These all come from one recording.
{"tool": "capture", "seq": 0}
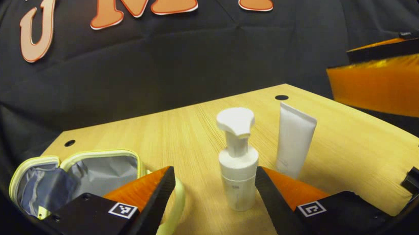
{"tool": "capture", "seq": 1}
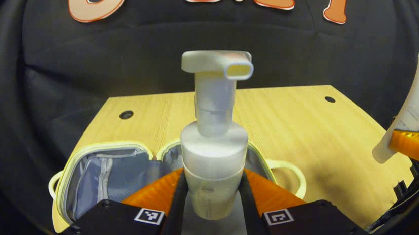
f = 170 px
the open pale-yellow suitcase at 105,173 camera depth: 32.6cm
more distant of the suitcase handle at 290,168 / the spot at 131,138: the spot at 131,138
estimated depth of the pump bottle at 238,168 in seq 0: 16.1cm
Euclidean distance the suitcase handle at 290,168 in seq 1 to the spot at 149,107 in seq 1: 55.7cm
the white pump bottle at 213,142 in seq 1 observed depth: 9.4cm
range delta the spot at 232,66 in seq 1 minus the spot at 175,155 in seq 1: -32.8cm
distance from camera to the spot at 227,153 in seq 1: 8.9cm
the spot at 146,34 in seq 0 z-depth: 46.7cm
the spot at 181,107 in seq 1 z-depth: 62.8cm
